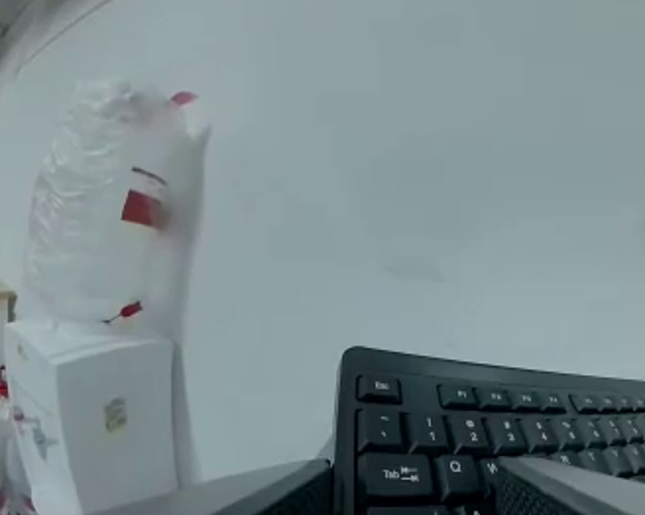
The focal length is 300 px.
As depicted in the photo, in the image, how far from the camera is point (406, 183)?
53.7 centimetres

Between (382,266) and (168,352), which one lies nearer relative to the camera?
(382,266)

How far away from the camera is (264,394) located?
60.1 centimetres

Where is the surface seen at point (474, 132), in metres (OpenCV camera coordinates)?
(0.266, -0.247, 0.498)

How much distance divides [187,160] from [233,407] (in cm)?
58.1

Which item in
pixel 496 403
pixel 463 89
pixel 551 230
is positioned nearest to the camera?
pixel 496 403

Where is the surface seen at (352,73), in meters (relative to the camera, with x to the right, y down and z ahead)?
(0.044, -0.396, 0.615)

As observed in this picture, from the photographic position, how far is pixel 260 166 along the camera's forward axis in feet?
2.198

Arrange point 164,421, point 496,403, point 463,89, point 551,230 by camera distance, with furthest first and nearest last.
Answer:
point 164,421 > point 463,89 > point 551,230 > point 496,403

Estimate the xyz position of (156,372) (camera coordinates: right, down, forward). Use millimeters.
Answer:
(-386, 237, 643)

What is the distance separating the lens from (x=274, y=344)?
60.3 cm

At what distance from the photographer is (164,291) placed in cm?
73.0

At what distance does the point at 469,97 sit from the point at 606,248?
39.4 cm

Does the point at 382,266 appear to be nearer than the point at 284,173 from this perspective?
Yes

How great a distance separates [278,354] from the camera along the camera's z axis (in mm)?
597

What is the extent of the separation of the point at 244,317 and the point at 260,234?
17.3 cm

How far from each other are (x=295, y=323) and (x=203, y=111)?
593 millimetres

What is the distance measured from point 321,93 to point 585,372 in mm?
774

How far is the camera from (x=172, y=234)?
738 mm

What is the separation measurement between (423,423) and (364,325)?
435 millimetres

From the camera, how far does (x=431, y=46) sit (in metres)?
0.557

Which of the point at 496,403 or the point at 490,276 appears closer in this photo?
the point at 496,403

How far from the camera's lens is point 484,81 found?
0.503m
